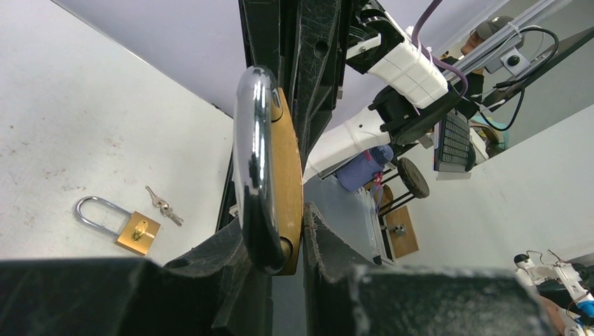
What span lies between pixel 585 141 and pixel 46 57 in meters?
2.992

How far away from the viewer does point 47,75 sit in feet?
1.643

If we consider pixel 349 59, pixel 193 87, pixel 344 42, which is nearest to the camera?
pixel 344 42

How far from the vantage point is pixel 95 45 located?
1.991ft

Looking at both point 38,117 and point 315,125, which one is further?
point 38,117

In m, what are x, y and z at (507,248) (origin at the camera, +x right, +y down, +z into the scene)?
(1.588, 0.577, 2.245)

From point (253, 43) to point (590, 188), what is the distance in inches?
109.22

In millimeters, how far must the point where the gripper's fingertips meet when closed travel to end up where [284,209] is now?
52

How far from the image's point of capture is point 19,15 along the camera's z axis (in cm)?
52.4

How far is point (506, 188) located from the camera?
2381 millimetres

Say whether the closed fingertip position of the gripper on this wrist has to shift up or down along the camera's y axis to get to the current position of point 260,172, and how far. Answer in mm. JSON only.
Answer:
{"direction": "up", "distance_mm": 17}

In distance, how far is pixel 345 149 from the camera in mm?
536

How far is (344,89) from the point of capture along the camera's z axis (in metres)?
0.812

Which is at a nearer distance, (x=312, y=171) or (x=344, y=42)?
(x=344, y=42)

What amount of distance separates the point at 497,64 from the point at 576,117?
2.230m

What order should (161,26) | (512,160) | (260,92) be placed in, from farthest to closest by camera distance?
(512,160)
(161,26)
(260,92)

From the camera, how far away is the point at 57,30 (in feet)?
1.842

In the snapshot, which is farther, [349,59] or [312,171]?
[312,171]

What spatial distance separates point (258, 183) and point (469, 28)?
0.899 metres

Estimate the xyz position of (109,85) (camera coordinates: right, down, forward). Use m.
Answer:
(-0.358, -0.166, 0.579)

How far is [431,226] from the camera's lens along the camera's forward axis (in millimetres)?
2675

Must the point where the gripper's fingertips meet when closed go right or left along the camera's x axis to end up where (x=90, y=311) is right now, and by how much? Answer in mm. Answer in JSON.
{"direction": "left", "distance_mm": 16}

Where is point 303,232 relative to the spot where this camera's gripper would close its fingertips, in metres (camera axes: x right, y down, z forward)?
(0.008, 0.004, -0.045)

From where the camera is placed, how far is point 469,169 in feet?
3.156

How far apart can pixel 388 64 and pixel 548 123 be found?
107.24 inches

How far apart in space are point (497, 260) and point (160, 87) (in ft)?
8.411

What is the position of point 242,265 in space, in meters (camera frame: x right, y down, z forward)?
(-0.013, 0.022, 0.072)
